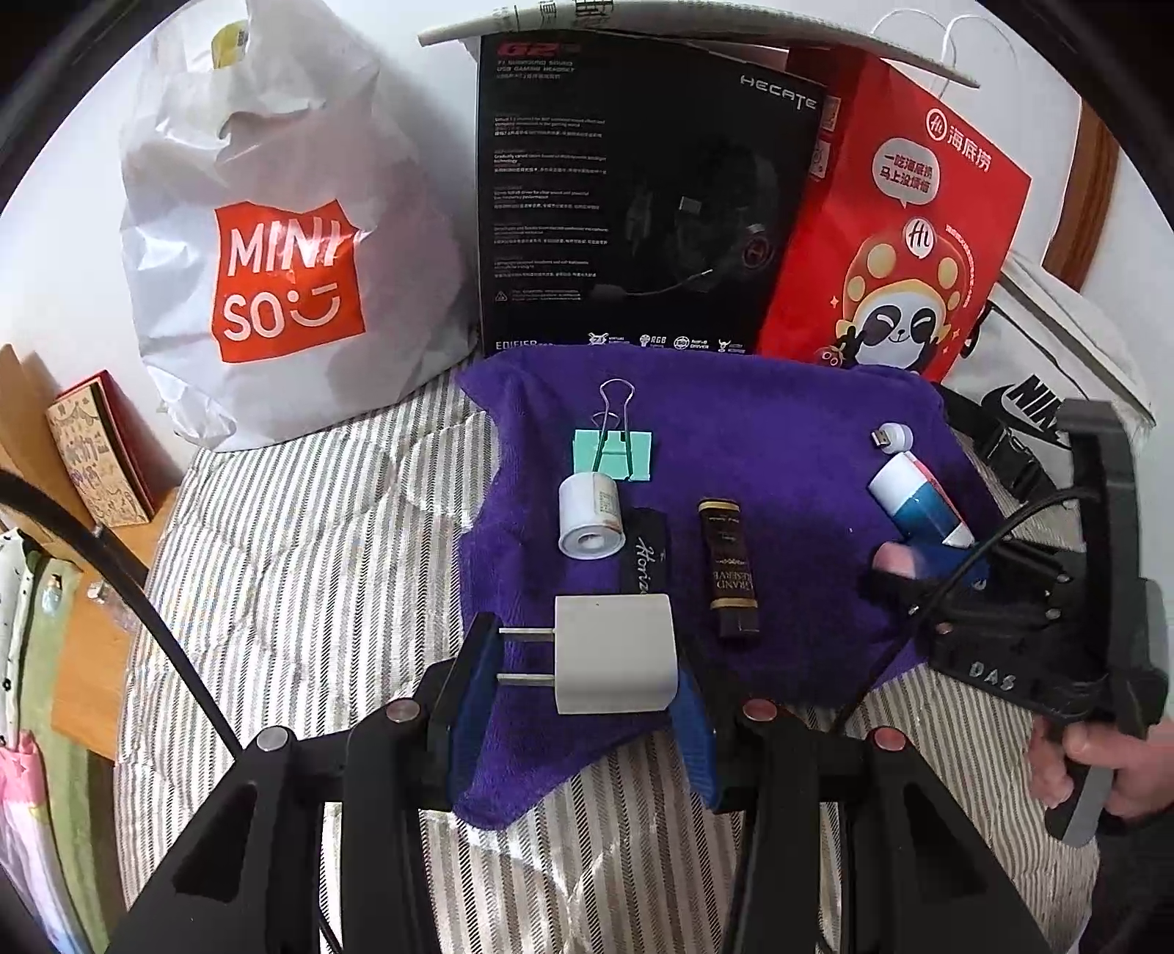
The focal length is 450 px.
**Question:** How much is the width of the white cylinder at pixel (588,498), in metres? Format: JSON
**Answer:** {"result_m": 0.026}

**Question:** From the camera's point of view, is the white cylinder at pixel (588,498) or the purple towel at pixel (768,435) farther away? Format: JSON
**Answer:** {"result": "purple towel"}

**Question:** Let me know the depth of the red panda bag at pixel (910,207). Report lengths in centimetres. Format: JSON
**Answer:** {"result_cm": 20.0}

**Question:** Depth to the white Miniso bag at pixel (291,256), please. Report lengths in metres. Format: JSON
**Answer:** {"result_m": 0.148}

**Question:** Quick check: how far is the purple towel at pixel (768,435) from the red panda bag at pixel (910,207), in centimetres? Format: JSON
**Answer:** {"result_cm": 21.5}

